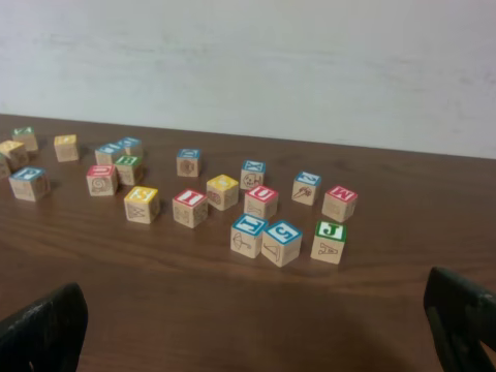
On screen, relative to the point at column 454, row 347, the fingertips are higher.
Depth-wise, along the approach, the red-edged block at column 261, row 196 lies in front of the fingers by 282mm.
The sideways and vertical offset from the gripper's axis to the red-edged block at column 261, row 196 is 17mm right and 106mm down.
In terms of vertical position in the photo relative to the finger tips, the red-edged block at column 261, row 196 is further up.
